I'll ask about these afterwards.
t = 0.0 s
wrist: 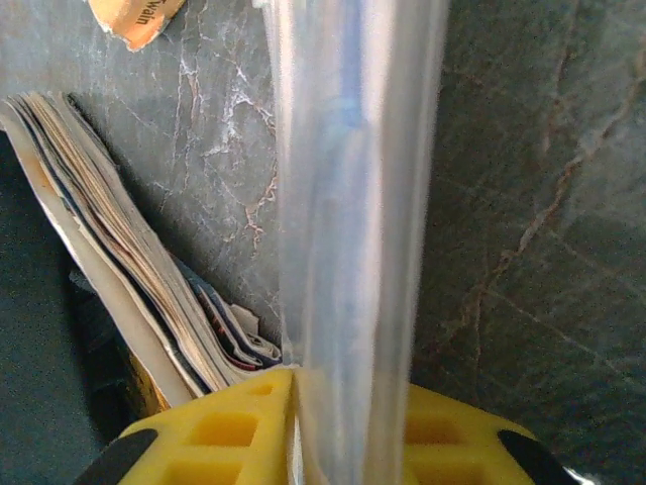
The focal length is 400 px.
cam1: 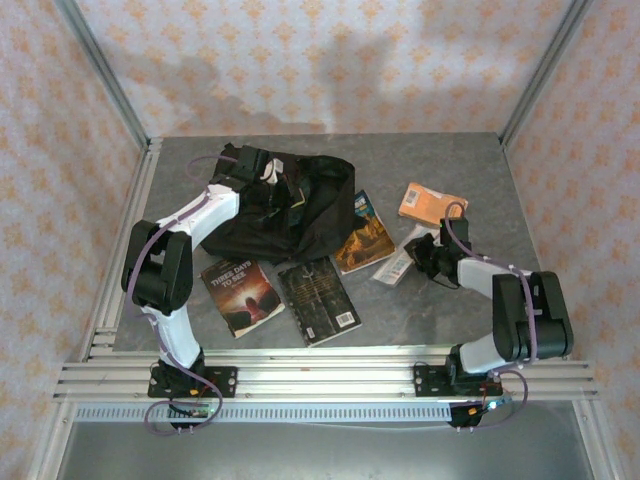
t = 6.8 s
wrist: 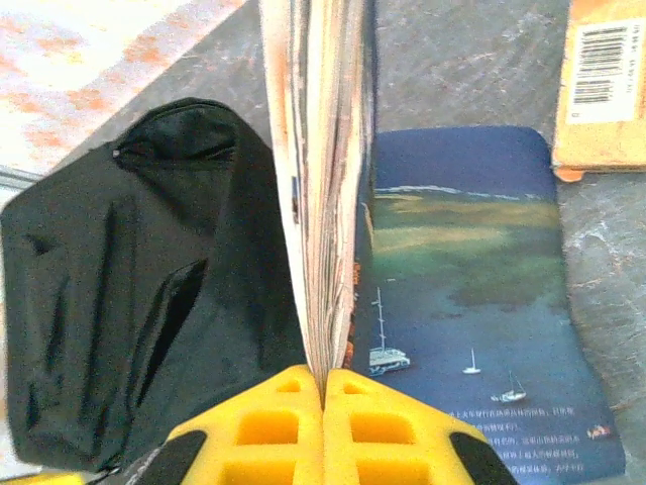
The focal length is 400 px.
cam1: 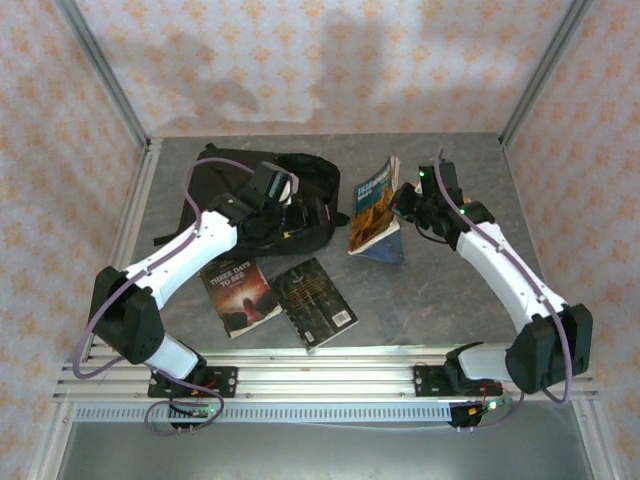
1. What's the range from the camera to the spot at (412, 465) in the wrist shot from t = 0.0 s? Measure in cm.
6 cm
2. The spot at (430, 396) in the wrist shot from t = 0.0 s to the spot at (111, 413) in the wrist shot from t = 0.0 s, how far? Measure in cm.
21 cm
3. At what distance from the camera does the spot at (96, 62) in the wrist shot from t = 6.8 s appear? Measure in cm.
52 cm
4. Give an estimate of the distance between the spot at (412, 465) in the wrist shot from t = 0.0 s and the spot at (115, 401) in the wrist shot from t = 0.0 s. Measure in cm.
23 cm
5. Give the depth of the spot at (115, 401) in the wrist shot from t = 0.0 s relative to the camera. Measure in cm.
23 cm
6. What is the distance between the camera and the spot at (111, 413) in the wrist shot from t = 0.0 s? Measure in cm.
22 cm
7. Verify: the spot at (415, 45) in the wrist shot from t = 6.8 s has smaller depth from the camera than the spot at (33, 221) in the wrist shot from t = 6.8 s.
yep
